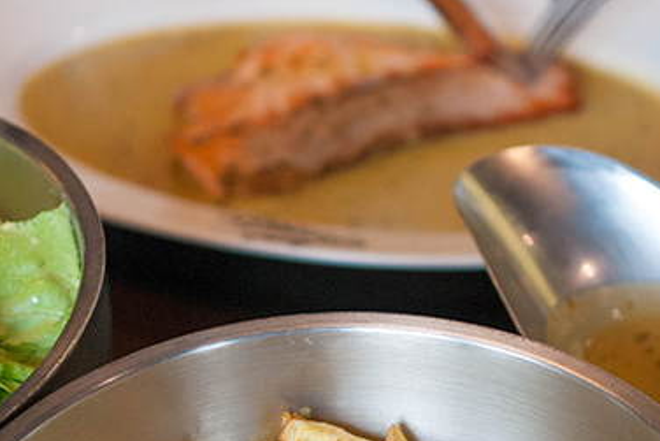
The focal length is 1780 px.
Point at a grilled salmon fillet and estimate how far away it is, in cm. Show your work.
Pixel: (339, 108)
Edge pixels: (174, 132), (571, 76)
Span in the image = √((571 - 174)² + (132 - 76)²) = 401 px
Actual span ≈ 14.0 cm
Distance = focal length × actual span / span in the image = 1780 × 14.0 / 401 = 62.1 cm
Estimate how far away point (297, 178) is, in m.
0.601
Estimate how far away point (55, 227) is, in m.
0.447
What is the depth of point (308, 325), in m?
0.422
